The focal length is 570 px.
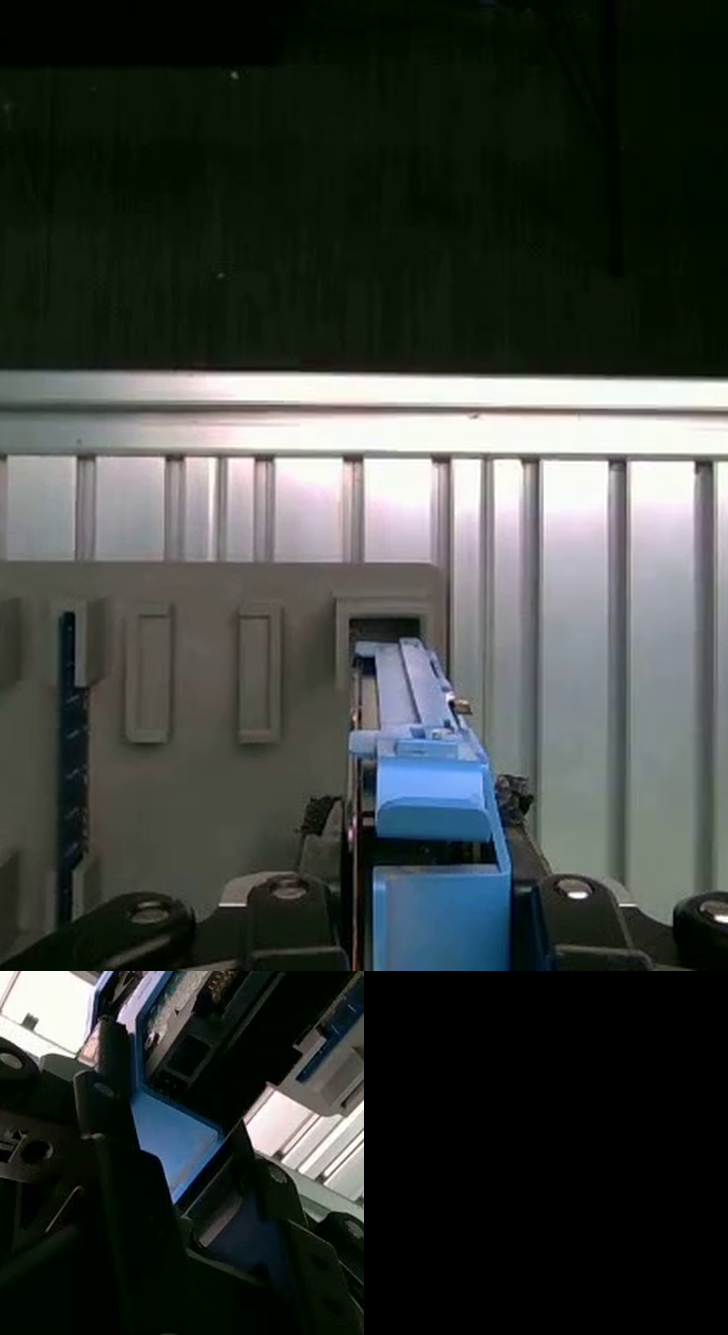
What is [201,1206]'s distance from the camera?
0.139 metres

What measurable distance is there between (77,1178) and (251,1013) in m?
0.059

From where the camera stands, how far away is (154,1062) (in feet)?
0.455

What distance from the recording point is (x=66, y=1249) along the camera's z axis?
0.269 feet

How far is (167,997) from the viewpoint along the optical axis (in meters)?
0.154

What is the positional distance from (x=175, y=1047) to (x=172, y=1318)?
7.6 cm

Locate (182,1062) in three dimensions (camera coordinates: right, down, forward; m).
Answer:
(0.000, -0.022, 0.135)

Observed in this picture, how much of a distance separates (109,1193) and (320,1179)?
0.367 metres

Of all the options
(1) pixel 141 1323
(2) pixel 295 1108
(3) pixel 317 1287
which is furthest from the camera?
(2) pixel 295 1108

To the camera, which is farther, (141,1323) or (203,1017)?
(203,1017)

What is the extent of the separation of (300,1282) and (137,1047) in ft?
0.257

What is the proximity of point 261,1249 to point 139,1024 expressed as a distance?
78 millimetres

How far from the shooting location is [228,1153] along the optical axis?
0.140m

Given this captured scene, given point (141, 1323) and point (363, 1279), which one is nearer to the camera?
point (141, 1323)

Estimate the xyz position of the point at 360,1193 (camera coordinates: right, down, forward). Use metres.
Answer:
(0.131, 0.030, 0.442)

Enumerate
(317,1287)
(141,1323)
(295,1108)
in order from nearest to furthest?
(141,1323)
(317,1287)
(295,1108)

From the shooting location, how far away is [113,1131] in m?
0.105

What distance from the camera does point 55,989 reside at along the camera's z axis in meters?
0.337

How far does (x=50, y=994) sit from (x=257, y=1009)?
0.240 meters

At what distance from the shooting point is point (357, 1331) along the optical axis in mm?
91

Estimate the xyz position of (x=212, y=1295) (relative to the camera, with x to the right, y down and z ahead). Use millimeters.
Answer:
(5, 22, 90)

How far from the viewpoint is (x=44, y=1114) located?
11.0 cm

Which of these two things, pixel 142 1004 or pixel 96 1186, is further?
pixel 142 1004
